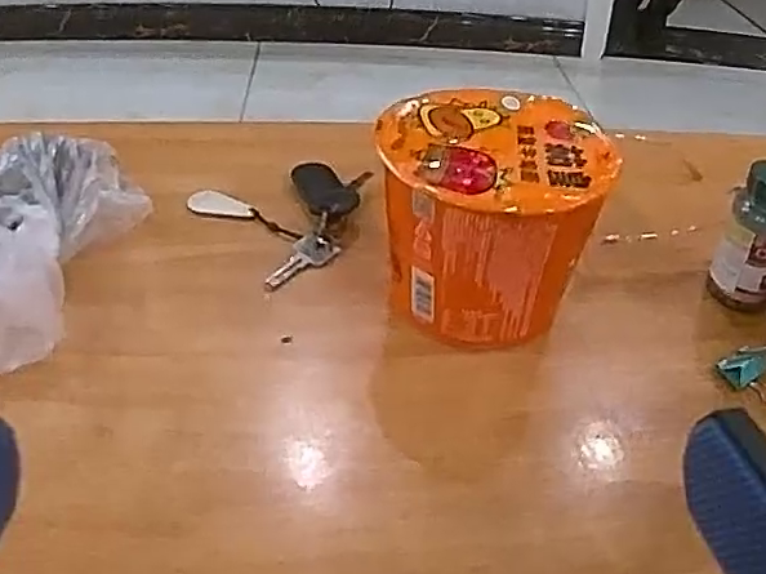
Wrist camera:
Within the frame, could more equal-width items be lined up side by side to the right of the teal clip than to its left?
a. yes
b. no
b. no
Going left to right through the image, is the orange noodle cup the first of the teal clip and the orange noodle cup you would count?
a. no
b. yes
b. yes
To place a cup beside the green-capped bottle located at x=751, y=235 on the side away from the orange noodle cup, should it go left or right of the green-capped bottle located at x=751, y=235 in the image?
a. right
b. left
a. right
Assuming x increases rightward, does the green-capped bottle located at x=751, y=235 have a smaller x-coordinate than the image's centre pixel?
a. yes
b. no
b. no
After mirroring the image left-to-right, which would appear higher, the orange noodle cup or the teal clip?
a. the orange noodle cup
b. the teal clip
a. the orange noodle cup
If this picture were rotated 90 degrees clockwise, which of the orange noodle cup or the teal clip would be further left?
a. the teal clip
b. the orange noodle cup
a. the teal clip
